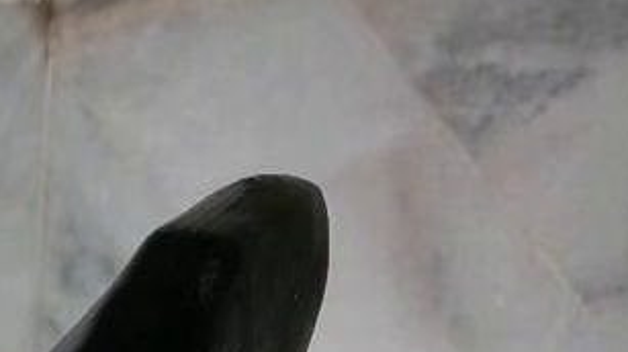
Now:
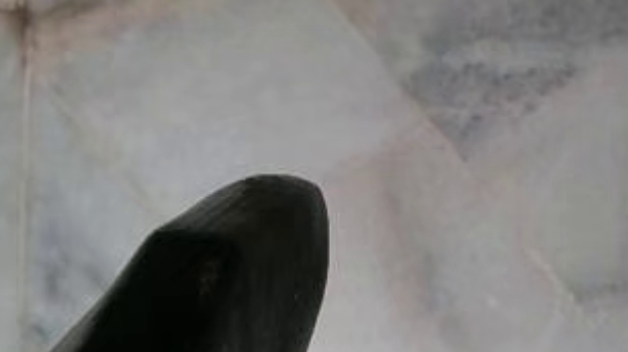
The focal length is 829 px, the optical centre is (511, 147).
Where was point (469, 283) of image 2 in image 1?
[477, 282]
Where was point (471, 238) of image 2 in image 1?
[480, 237]
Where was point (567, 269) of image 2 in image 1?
[575, 270]
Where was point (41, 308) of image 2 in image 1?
[55, 297]
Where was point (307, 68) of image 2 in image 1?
[324, 66]
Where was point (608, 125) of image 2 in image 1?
[619, 129]
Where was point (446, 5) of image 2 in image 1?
[462, 7]
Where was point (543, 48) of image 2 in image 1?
[555, 51]
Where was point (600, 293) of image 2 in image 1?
[607, 295]
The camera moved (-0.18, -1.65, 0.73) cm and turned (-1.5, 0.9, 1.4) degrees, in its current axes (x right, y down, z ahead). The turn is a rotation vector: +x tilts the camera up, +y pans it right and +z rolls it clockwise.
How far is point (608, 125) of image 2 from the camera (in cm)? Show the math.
In image 1: (619, 129)
Lens distortion: small
Without the rotation = (619, 129) rotated by (1.5, -0.9, -1.4) degrees = (605, 105)
Disparity in y = 105 - 125 = -20 px
Pixels from centre = 105 - 147 = -42 px
Depth = (focal length * move down - pixels from centre * move ahead) / disparity = (829 * (-1.65) - (-42) * 0.73) / (-20) = (-1367.85 - (-30.66)) / (-20) = -1337.19 / (-20) = 66.9 cm
